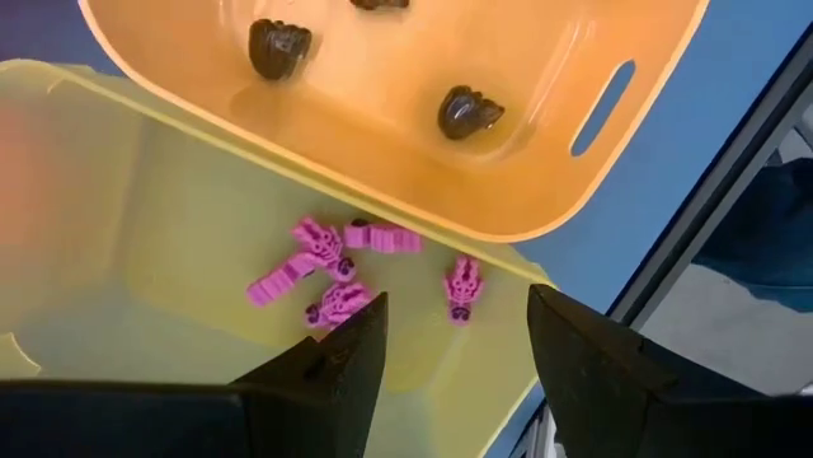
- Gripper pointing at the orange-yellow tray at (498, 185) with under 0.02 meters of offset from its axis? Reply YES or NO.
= NO
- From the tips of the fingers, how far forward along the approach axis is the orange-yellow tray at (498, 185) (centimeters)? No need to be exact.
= 6
